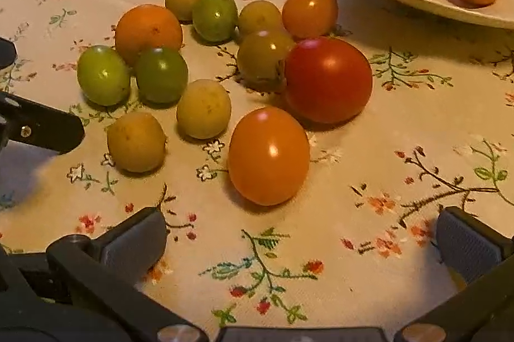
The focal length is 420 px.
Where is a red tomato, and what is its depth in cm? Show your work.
Position in the image: (326, 74)
Edge pixels: (285, 80), (372, 80)
Size in the image = 372 − 285 = 87 px
Real size ≈ 3.8 cm
Depth = focal length × real size ÷ size in the image = 420 × 3.8 ÷ 87 = 18.3 cm
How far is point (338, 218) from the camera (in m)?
0.152
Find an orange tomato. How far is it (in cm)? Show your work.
Position in the image: (268, 162)
Edge pixels: (268, 107), (268, 205)
Size in the image = 205 − 107 = 98 px
Real size ≈ 3.7 cm
Depth = focal length × real size ÷ size in the image = 420 × 3.7 ÷ 98 = 15.9 cm
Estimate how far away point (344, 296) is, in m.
0.128
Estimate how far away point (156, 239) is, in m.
0.124
